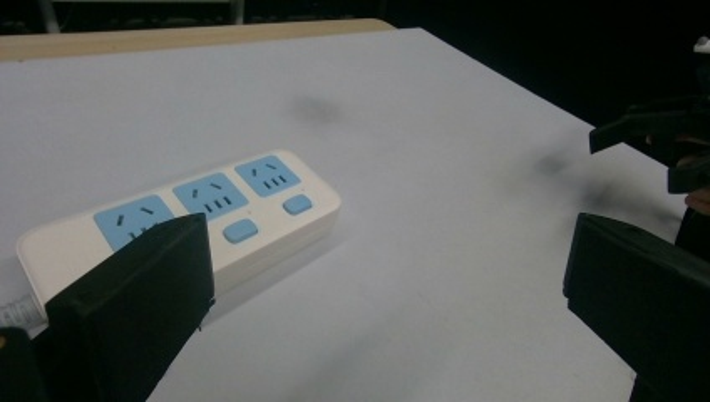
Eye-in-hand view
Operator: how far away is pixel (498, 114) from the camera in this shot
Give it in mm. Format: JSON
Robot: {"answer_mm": 489}
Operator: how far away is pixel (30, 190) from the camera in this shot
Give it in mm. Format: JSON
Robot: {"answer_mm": 227}
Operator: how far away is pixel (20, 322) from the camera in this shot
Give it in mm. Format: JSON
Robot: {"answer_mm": 175}
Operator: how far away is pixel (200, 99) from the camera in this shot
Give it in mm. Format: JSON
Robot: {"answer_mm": 341}
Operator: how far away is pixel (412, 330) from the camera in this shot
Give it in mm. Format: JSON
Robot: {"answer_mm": 227}
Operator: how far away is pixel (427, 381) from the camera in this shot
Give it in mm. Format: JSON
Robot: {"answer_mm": 206}
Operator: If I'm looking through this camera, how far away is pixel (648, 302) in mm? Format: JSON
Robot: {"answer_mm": 66}
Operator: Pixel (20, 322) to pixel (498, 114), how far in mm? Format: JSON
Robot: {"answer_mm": 505}
